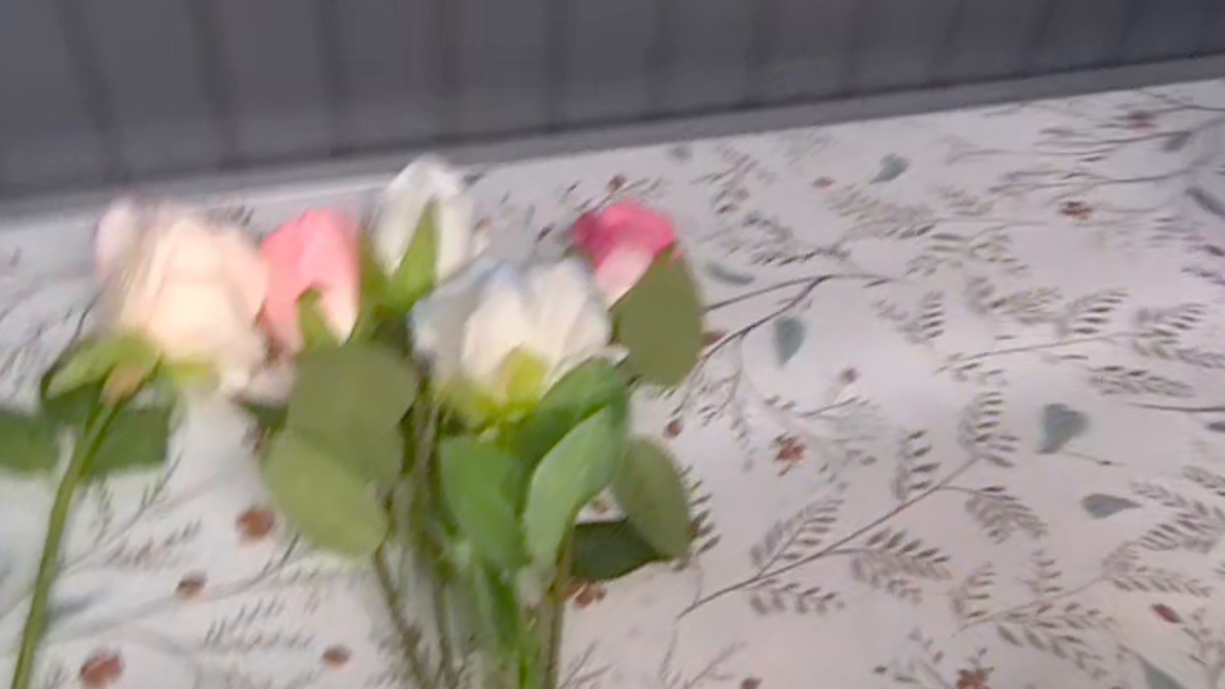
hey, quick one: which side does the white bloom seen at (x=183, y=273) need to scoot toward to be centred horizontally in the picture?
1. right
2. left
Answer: 1.
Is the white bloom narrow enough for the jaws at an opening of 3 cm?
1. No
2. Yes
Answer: 1.
